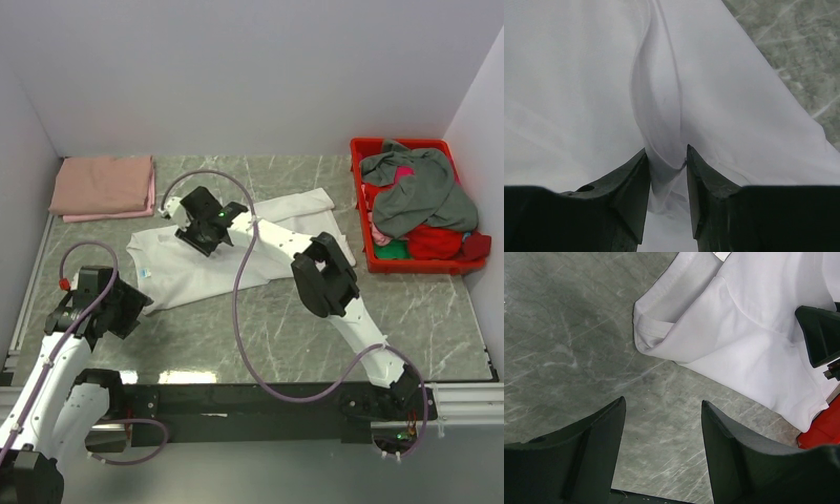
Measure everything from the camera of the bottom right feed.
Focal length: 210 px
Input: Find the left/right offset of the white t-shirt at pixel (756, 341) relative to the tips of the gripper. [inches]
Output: It comes to 4.4 inches to the right.
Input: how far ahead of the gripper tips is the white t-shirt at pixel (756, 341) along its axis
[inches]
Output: 4.8 inches.
